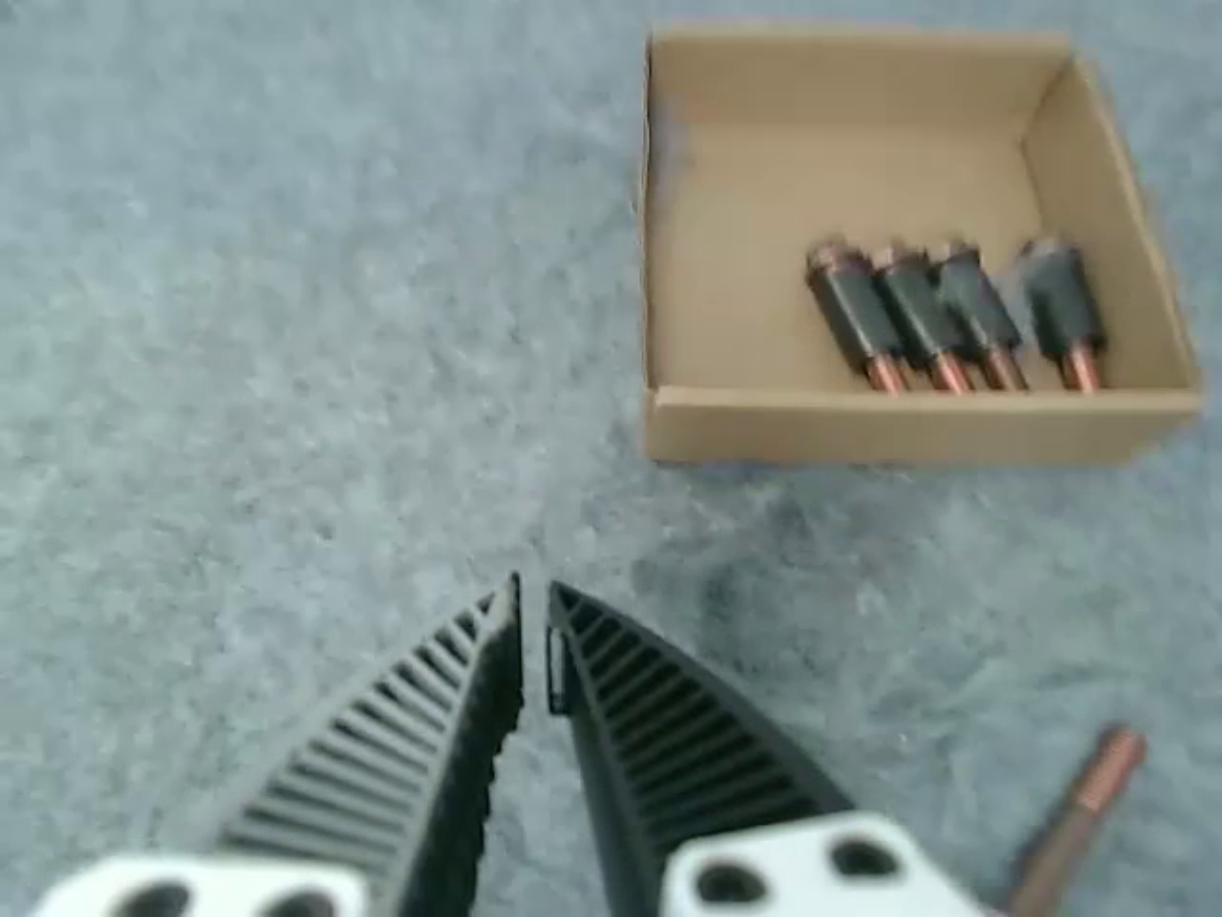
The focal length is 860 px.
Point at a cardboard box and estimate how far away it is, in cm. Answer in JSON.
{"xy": [917, 426], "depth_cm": 23.1}
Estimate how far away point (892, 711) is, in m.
0.22
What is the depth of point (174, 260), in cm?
27.9
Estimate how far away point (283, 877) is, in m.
0.07
